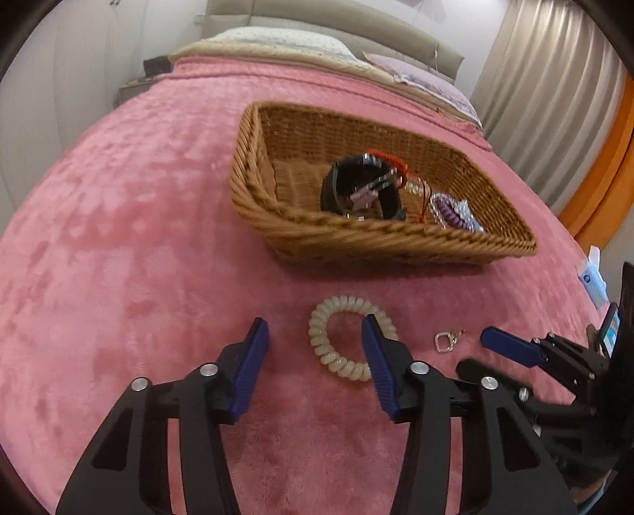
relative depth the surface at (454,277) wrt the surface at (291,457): 11.0 centimetres.
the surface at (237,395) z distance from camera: 6.7 centimetres.
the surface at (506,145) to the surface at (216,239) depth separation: 124.1 centimetres.
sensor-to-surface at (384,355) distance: 8.5 centimetres.
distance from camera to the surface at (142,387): 5.9 centimetres.
